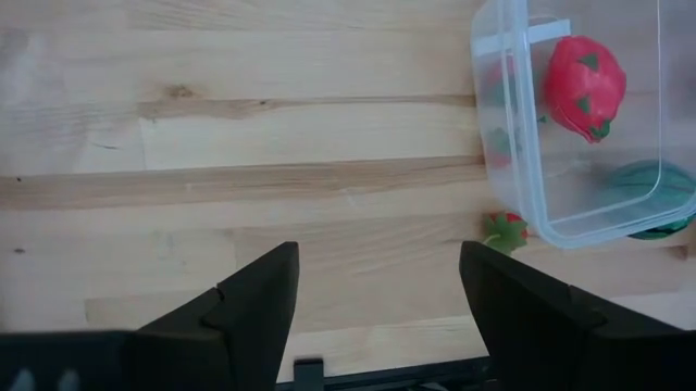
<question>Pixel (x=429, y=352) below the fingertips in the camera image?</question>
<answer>Yes.</answer>
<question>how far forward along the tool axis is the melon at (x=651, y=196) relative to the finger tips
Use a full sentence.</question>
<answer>To be level with the melon at (x=651, y=196), the gripper must still advance 14.4 cm.</answer>
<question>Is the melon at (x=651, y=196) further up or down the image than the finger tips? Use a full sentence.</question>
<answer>In the image, the melon at (x=651, y=196) appears further up.</answer>
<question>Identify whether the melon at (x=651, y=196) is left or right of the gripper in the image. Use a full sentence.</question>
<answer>From the hand's current position, the melon at (x=651, y=196) is to the right.</answer>
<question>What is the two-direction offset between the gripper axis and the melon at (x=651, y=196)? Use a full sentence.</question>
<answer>Aligning the claw with the melon at (x=651, y=196) in the gripper's own frame takes 20.9 cm right and 2.9 cm down.</answer>
